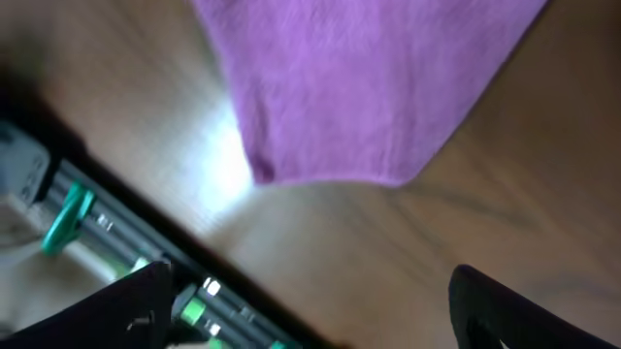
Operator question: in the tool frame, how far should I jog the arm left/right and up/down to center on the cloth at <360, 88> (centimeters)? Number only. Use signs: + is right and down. 3.7, -3.2
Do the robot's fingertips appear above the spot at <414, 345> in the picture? yes
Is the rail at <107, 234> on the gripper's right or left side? left
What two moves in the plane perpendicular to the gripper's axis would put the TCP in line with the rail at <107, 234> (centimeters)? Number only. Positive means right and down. -19.3, 10.6
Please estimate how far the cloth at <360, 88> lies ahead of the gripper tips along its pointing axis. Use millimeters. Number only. 163
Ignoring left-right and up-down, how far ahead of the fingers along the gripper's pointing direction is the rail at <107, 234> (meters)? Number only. 0.175
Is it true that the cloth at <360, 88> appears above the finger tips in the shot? yes
